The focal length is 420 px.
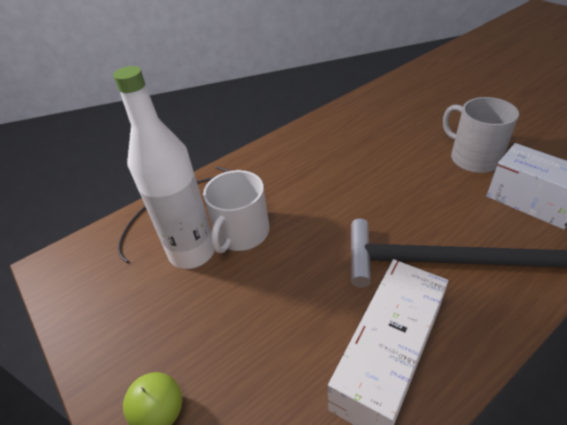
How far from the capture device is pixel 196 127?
8.720 ft

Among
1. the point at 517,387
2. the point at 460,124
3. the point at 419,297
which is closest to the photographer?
the point at 419,297

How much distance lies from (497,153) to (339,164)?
0.270 meters

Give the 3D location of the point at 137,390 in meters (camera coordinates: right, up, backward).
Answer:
(-0.158, -0.193, -0.455)

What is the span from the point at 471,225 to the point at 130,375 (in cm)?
53.8

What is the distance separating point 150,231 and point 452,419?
0.516 meters

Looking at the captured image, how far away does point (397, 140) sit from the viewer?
2.727 ft

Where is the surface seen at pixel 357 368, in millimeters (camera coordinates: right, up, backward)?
(78, -164, -440)

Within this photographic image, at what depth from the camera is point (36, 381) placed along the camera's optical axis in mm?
1537

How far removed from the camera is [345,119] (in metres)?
0.897

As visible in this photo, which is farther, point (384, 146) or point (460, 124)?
point (384, 146)

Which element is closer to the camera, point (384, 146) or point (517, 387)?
point (384, 146)

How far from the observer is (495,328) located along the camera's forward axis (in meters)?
0.533

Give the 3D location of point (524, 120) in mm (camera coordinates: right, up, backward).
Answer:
(485, 184, -843)

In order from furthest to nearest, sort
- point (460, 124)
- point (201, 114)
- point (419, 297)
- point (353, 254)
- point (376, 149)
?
point (201, 114) → point (376, 149) → point (460, 124) → point (353, 254) → point (419, 297)

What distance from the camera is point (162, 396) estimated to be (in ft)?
1.485

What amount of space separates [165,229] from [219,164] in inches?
10.63

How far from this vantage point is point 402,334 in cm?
46.4

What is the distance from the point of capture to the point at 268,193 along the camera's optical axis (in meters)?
0.751

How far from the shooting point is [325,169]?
0.785m

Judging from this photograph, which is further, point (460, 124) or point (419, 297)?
point (460, 124)

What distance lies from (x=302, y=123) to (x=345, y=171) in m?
0.185
